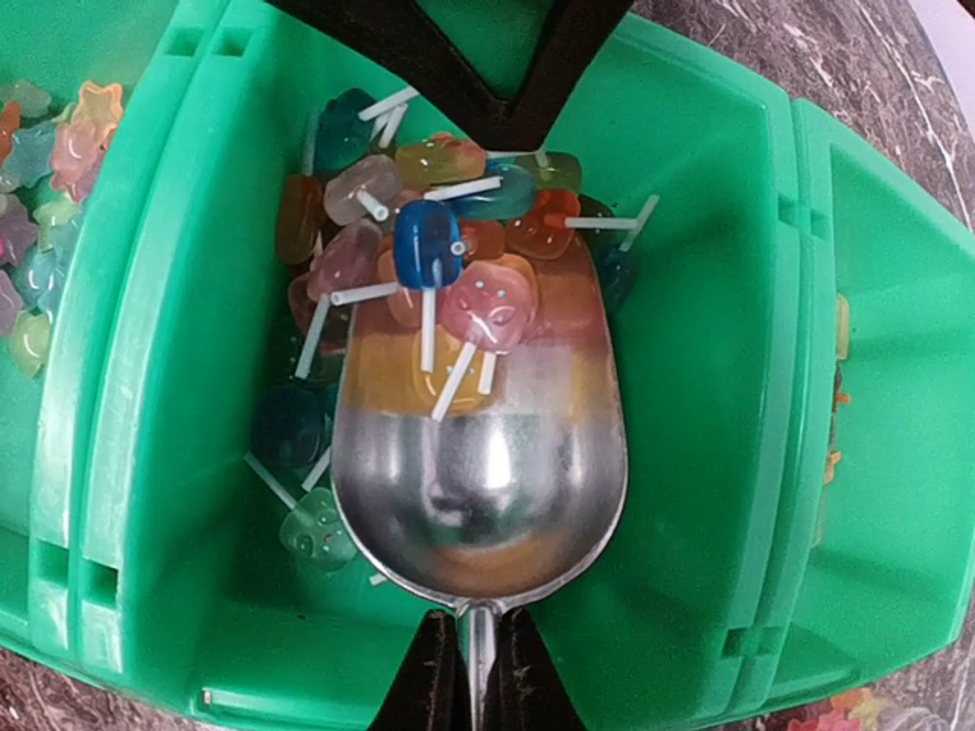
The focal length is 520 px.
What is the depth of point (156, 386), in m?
0.066
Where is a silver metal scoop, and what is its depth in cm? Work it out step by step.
Pixel: (482, 509)
Endpoints: (347, 526), (626, 462)
Apparent size = √((626 - 347)² + (526 - 462)²) = 286 px
True size ≈ 5.6 cm
Distance = focal length · true size / apparent size = 520 · 5.6 / 286 = 10.2 cm
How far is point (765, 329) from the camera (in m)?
0.092
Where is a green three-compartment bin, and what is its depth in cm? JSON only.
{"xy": [753, 590], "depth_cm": 8.7}
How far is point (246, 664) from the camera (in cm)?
10.2
